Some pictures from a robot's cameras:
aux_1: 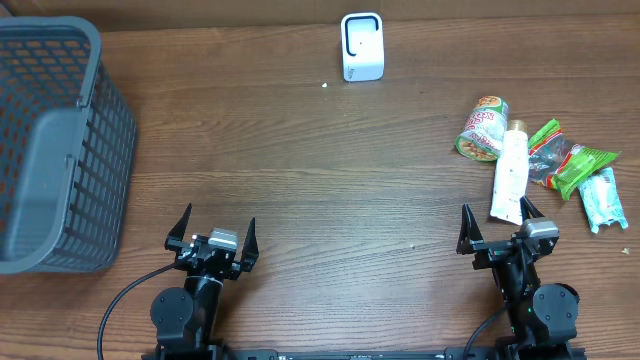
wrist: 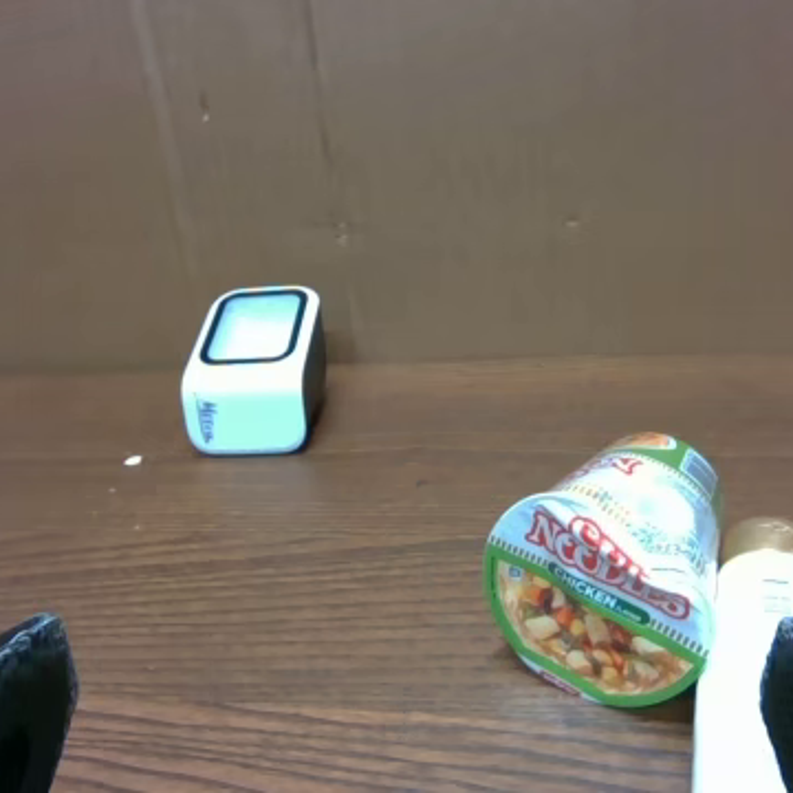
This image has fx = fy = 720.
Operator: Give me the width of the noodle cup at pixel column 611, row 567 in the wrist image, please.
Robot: 9.4 centimetres.
